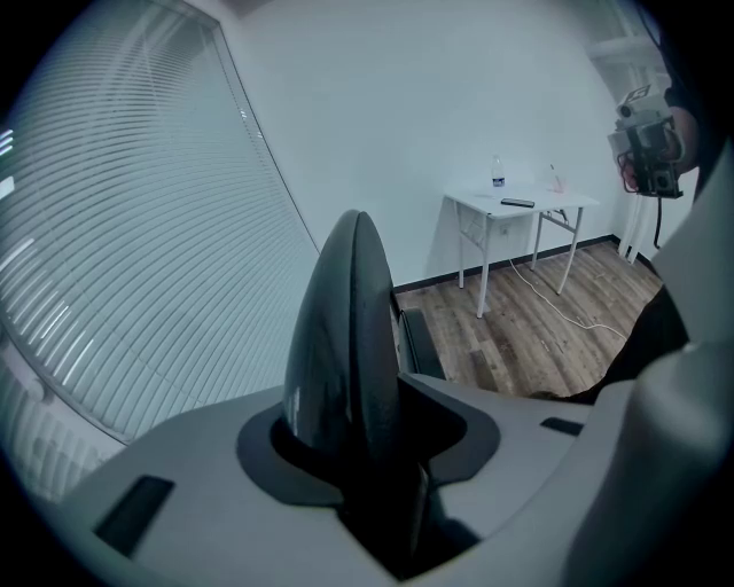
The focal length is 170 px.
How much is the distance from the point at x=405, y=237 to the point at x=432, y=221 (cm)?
23.7cm
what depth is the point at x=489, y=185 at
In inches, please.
38.7in
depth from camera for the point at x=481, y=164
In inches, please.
35.8in
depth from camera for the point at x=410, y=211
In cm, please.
114.3cm
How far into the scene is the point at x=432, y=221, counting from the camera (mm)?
1180mm
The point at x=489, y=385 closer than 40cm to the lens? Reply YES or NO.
NO
